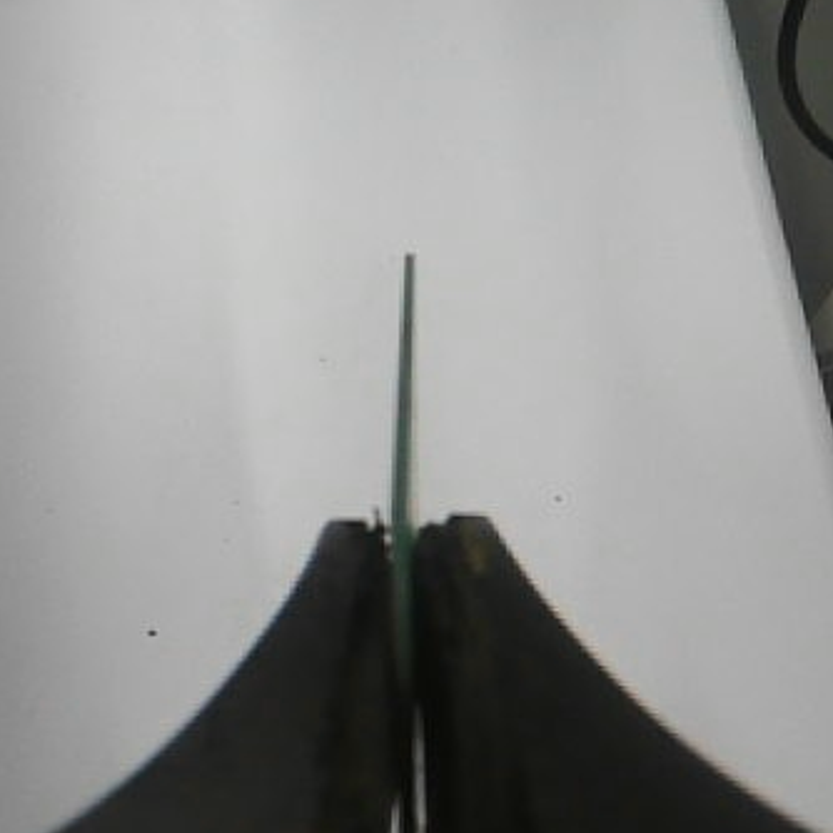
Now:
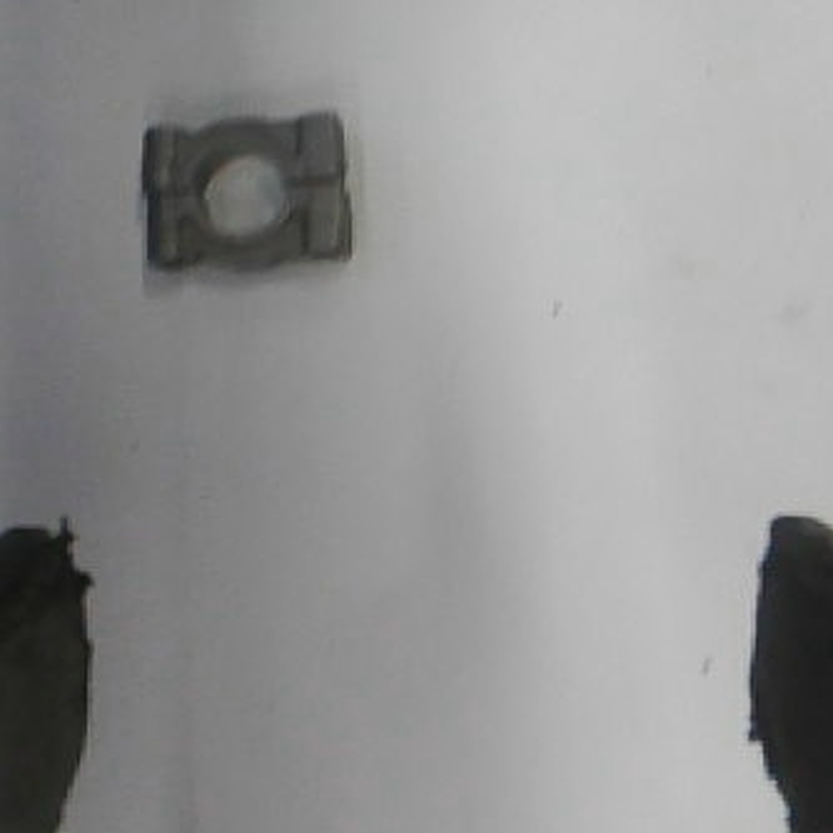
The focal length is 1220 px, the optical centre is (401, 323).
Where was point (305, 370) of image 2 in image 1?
out of view
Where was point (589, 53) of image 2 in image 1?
[201, 341]
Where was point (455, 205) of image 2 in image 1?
[47, 511]
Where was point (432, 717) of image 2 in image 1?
out of view
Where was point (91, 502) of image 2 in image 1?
out of view
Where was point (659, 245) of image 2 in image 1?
[272, 553]
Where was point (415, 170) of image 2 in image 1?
[2, 471]
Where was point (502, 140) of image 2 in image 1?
[103, 437]
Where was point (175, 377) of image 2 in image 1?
out of view
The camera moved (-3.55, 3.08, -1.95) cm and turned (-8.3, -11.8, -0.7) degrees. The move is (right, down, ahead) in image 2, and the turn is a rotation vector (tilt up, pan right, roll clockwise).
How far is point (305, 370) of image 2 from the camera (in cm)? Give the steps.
Same point in image 1: out of view, so can't triangulate
Depth ≈ 31.1 cm
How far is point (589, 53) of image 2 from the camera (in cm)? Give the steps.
Same point in image 1: (201, 341)
Lens distortion: small
With the camera's turn undone = (201, 341) rotated by (8.3, 11.8, 0.7) degrees = (455, 163)
Parallax in x = 455 - 589 = -134 px
Pixels from centre = 455 - 401 = 54 px
Depth = (focal length · move right - pixels from centre · move ahead) / parallax = (1220 · (-3.55) - 54 · (-1.95)) / (-134) = (-4331 - (-105.3)) / (-134) = -4225.7 / (-134) = 31.5 cm
